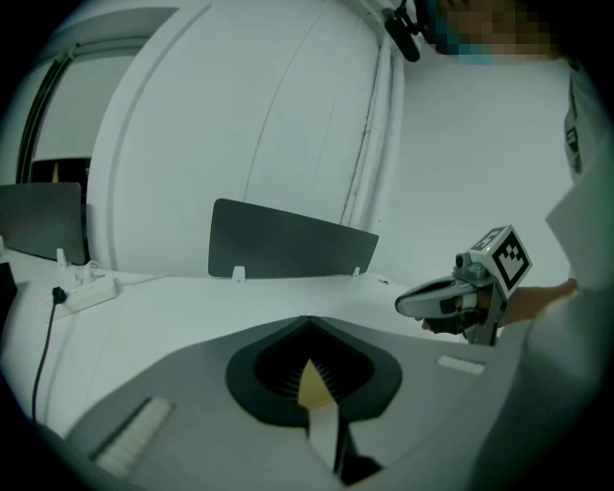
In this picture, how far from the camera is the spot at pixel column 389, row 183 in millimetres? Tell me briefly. 777 mm or so.
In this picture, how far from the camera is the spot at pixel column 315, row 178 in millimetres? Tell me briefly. 609 mm or so.
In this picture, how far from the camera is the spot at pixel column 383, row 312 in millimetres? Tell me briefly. 485 mm or so.
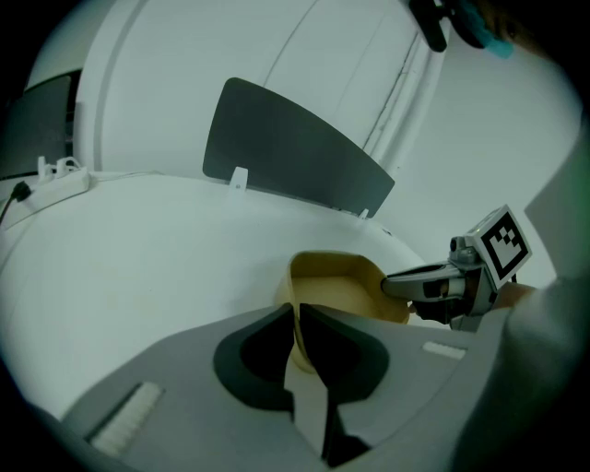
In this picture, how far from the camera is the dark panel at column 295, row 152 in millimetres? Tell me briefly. 345 mm or so.
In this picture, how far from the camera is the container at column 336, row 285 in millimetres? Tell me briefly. 185 mm or so.
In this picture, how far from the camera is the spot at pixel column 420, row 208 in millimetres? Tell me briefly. 637 mm or so.
